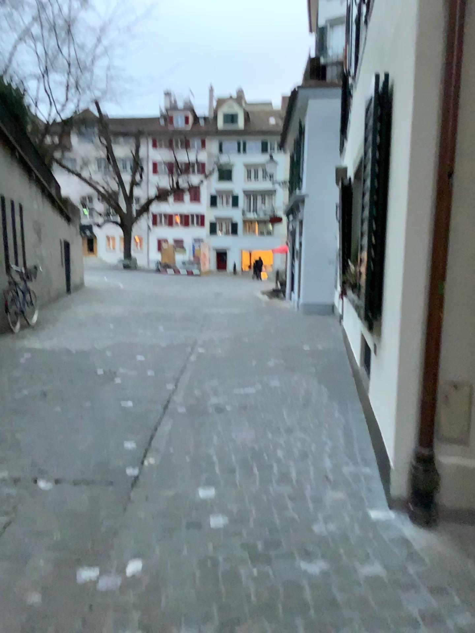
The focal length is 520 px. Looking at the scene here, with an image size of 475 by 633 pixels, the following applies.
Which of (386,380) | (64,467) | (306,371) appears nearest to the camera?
(386,380)

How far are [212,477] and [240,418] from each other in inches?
39.8

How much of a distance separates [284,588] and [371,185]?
226cm

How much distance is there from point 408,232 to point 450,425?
3.10 feet

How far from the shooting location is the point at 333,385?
453 centimetres

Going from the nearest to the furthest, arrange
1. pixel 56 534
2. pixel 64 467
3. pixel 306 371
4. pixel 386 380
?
pixel 56 534 < pixel 386 380 < pixel 64 467 < pixel 306 371

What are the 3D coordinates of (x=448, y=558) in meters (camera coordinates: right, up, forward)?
(0.89, -1.05, 2.20)

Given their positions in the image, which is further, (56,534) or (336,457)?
(336,457)

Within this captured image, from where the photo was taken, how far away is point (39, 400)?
13.5 feet

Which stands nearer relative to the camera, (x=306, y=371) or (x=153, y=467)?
(x=153, y=467)

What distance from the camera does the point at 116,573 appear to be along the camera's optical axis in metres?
2.15

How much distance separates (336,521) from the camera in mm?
2496

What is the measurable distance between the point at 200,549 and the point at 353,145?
256cm

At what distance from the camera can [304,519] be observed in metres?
2.54

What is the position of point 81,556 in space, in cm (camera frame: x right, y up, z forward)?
(-67, -107, 227)

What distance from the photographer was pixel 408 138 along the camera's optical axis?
248 centimetres

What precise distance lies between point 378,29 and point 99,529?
10.4 feet

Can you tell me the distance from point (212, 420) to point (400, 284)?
1971 mm

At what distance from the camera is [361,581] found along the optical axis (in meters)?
2.06

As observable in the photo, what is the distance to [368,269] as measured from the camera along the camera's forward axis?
3227 mm

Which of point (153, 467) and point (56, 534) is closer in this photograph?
point (56, 534)

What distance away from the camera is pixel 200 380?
15.3 ft

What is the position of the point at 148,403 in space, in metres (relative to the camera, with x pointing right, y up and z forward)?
(-0.72, -0.77, 4.30)
